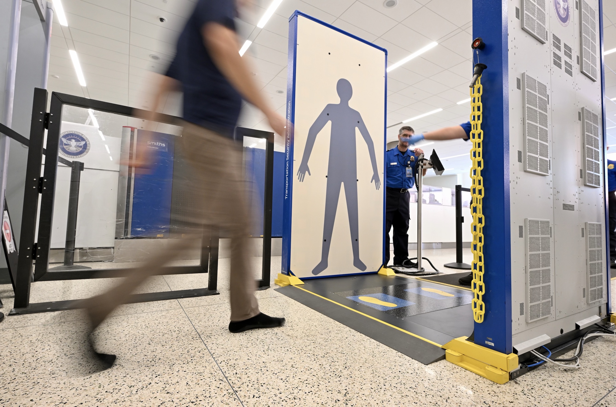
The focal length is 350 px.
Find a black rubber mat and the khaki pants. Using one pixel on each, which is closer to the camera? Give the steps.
Black rubber mat: at (392, 311), depth: about 214.3 cm
Khaki pants: at (201, 212), depth: about 146.3 cm
Depths: 146.3 < 214.3
Answer: khaki pants
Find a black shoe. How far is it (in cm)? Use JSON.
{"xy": [255, 323], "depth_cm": 176.4}
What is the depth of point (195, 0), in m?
1.442
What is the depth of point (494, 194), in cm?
143.8
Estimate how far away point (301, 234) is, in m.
3.100
